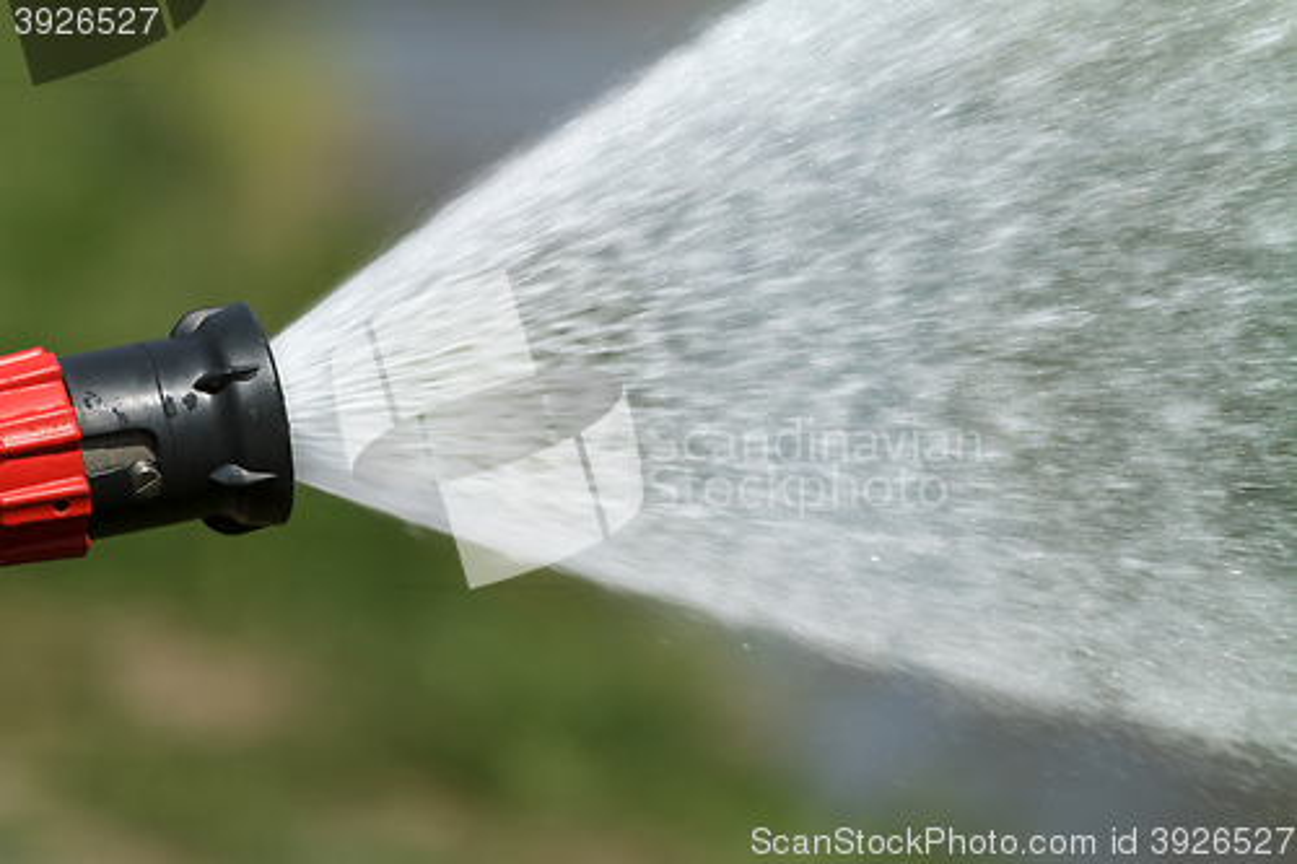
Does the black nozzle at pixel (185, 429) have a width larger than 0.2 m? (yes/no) No.
